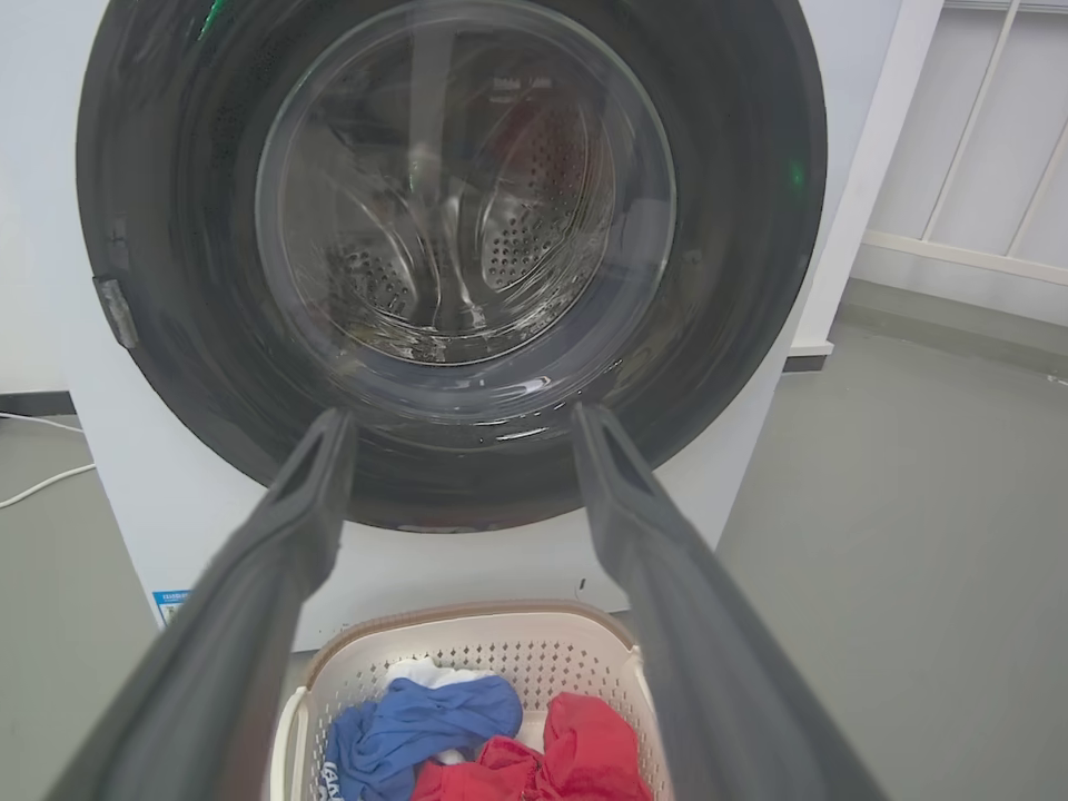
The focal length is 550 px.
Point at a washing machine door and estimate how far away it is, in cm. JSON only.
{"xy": [737, 223], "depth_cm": 39.3}
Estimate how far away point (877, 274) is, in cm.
169.2
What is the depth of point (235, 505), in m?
0.482
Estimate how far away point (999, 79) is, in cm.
132.7
